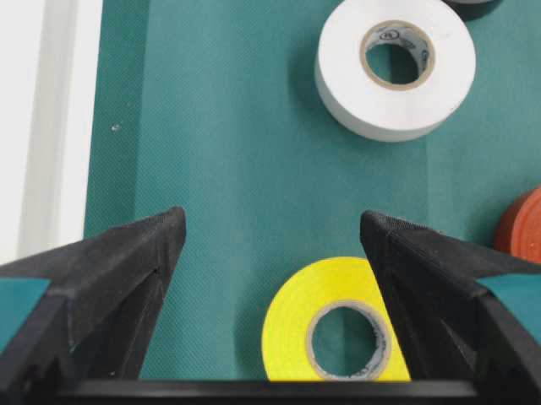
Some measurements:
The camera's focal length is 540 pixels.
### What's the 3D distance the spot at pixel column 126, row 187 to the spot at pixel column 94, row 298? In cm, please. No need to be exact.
Around 17 cm

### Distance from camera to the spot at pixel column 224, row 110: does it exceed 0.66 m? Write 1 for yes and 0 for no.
0

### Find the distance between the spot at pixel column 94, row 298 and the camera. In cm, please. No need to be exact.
Around 9 cm

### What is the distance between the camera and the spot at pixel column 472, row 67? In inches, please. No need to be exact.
Around 10 in

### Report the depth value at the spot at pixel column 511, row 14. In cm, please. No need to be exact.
Around 28 cm

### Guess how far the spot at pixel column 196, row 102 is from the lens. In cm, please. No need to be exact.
Around 27 cm

